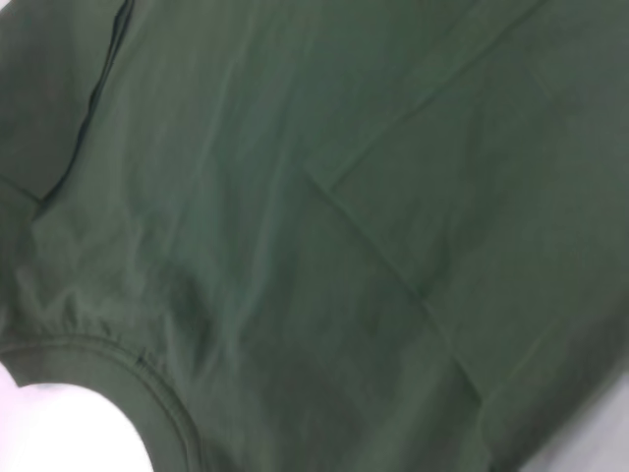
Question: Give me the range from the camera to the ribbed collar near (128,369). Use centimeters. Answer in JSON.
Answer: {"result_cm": 31.0}

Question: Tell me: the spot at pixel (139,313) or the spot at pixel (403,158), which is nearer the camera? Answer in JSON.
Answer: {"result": "spot at pixel (403,158)"}

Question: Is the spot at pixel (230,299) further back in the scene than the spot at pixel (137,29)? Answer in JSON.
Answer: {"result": false}

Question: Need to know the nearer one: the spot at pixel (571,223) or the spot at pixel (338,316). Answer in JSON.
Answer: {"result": "spot at pixel (571,223)"}

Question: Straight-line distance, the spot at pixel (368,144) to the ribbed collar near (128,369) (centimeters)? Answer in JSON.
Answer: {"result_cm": 16.9}

